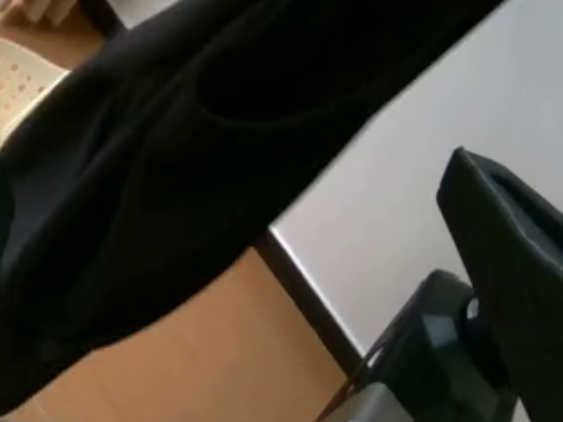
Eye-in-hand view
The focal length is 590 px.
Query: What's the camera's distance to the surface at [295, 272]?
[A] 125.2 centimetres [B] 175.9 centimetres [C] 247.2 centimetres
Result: B
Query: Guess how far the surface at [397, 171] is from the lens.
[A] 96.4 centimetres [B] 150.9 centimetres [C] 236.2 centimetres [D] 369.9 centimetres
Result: B
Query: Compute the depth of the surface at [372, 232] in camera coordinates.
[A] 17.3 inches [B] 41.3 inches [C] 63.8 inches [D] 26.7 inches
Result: C
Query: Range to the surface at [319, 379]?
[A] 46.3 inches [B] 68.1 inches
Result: B
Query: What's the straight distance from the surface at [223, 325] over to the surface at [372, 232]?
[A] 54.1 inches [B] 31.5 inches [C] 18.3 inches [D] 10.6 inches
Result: C
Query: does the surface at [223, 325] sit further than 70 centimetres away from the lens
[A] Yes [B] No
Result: A
